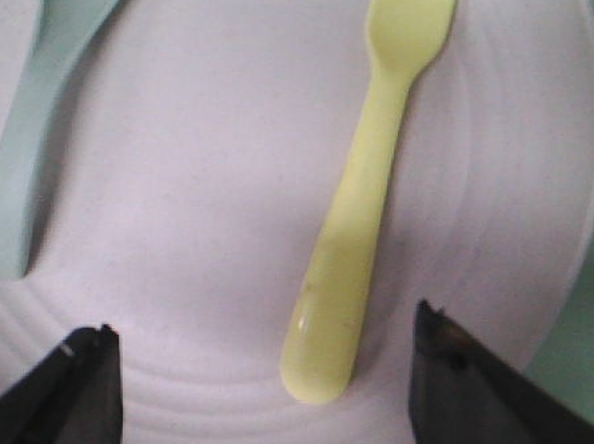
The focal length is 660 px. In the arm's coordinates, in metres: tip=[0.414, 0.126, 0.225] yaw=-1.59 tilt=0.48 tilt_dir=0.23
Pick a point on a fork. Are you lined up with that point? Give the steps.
Fork: pixel (409, 19)
Spot straight below the gripper: (301, 320)
Gap right in the image ≈ 0.037 m
Gap up in the image ≈ 0.095 m
Image right, in the arm's axes = (cos(yaw), sin(yaw)) = (cos(-1.59), sin(-1.59)) = (-0.019, -1.000)
Image up, in the arm's axes = (-sin(yaw), cos(yaw)) = (1.000, -0.019)
Move = gap right × image right + gap up × image up = 0.037 × (-0.019, -1.000) + 0.095 × (1.000, -0.019) = (0.094, -0.039) m
New position = tip + move = (0.414, 0.126) + (0.094, -0.039) = (0.508, 0.087) m
Length of the move = √(0.094² + (-0.039)²) = 0.102 m
Lined up (within 0.02 m)? 0.102 ≥ 0.02, so no
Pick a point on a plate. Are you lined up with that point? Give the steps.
Plate: pixel (216, 96)
Spot straight below the gripper: (301, 320)
Gap right in the image ≈ -0.026 m
Gap up in the image ≈ 0.075 m
Image right, in the arm's axes = (cos(yaw), sin(yaw)) = (cos(-1.59), sin(-1.59)) = (-0.019, -1.000)
Image up, in the arm's axes = (-sin(yaw), cos(yaw)) = (1.000, -0.019)
Move = gap right × image right + gap up × image up = -0.026 × (-0.019, -1.000) + 0.075 × (1.000, -0.019) = (0.075, 0.025) m
New position = tip + move = (0.414, 0.126) + (0.075, 0.025) = (0.489, 0.151) m
Length of the move = √(0.075² + 0.025²) = 0.079 m
Lined up (within 0.02 m)? 0.079 ≥ 0.02, so no
